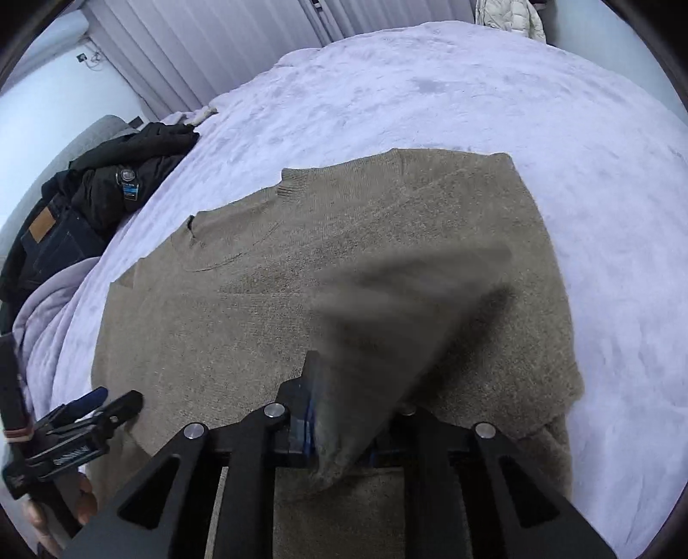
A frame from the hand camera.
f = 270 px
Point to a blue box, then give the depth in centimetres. can't see any blue box
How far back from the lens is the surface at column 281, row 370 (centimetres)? 13.6 cm
